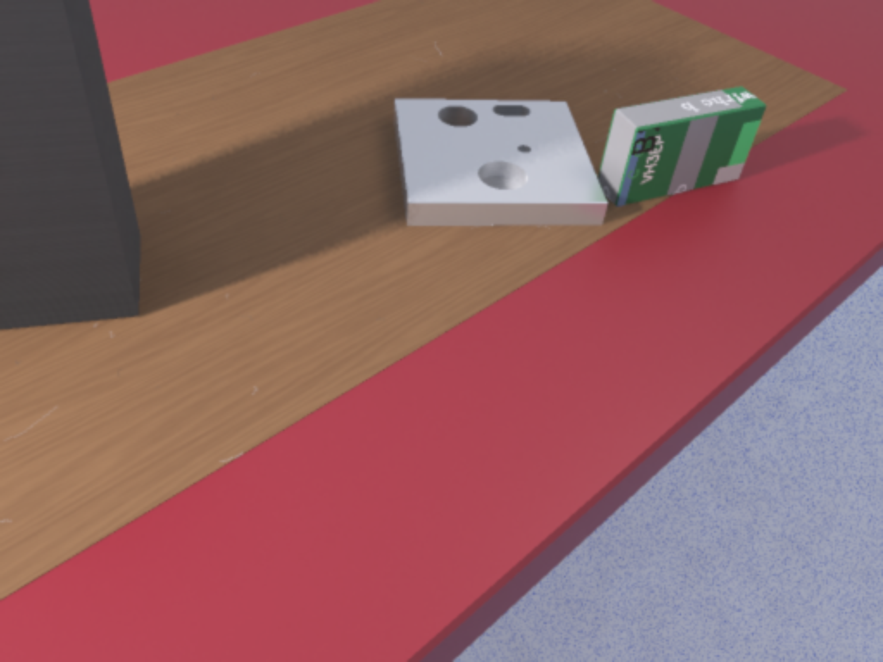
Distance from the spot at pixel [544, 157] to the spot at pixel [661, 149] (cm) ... 5.6
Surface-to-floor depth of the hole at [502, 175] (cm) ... 0.9
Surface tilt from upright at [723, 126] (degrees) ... 0
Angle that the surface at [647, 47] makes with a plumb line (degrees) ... 90
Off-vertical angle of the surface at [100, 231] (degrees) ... 0
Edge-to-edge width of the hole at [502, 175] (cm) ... 2.4
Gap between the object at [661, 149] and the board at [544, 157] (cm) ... 0.4
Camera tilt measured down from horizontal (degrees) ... 44
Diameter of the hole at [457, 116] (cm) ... 2.1
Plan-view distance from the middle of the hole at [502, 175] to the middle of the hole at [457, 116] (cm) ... 5.6
